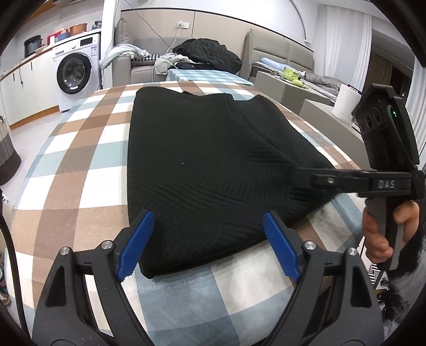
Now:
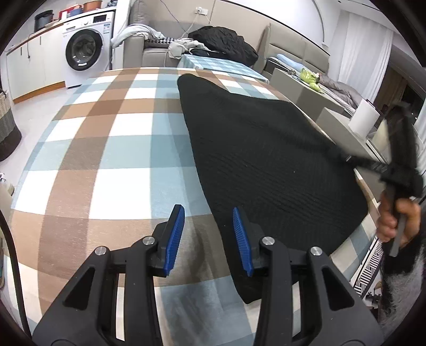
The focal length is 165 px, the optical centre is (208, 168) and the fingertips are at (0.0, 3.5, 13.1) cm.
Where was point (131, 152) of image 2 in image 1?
[116, 154]
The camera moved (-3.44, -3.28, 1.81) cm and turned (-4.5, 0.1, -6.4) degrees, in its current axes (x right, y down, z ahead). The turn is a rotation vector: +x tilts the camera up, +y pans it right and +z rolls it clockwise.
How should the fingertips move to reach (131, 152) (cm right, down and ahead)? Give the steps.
Match in image 1: (116, 154)
Lens distortion: too large to triangulate
Estimated depth ≈ 20.3 cm
Right of the camera ≈ -10.2 cm
Down from the camera ≈ -2.1 cm
Offset = (right, down, depth) − fingertips = (-10.2, -2.1, 20.3) − (0.0, 3.5, 13.1) = (-10.2, -5.6, 7.2) cm
Between the fingers? no
